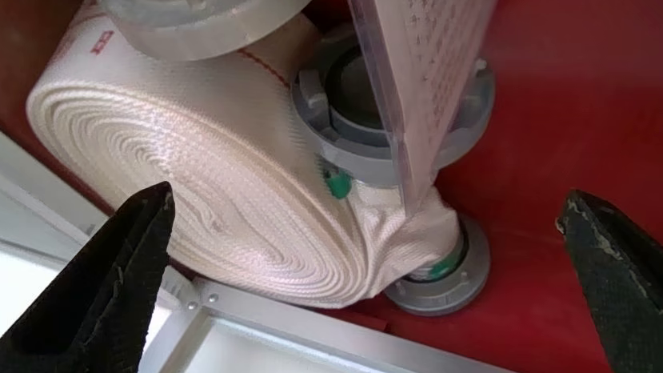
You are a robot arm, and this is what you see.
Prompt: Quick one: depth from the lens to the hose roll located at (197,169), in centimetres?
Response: 30.7

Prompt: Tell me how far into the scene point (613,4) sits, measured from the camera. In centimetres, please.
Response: 26.6

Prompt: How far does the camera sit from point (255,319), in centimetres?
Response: 45.5

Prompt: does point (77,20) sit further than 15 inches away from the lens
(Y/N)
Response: N.

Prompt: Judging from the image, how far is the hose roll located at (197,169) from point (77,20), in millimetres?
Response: 102

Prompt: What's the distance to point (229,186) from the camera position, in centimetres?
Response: 31.9

